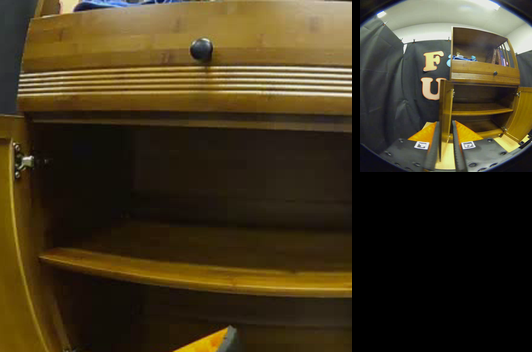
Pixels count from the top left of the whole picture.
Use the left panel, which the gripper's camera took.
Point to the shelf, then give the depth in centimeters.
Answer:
(233, 268), 52.3 centimeters

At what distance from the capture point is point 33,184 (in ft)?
1.80

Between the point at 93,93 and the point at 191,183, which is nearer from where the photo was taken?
the point at 93,93

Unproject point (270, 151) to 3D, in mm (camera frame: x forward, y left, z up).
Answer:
(793, -198, 58)

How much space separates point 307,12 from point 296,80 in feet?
0.32

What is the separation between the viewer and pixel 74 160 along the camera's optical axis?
2.174 feet

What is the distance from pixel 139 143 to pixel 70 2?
0.56 metres

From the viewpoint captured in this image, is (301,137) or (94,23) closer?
(94,23)

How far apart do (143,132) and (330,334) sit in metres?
0.65

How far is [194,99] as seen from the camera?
1.424 feet

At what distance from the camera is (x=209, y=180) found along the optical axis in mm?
839

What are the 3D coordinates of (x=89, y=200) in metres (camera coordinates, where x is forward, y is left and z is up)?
(0.713, 0.164, -0.051)

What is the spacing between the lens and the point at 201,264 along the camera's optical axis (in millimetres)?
540

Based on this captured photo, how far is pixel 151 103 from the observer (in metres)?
0.45

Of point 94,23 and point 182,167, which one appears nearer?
point 94,23

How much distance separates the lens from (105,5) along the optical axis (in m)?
0.55

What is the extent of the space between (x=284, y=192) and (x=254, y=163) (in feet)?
0.31

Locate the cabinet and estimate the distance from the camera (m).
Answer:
[233, 56], 0.419 m

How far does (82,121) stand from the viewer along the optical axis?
1.606 feet
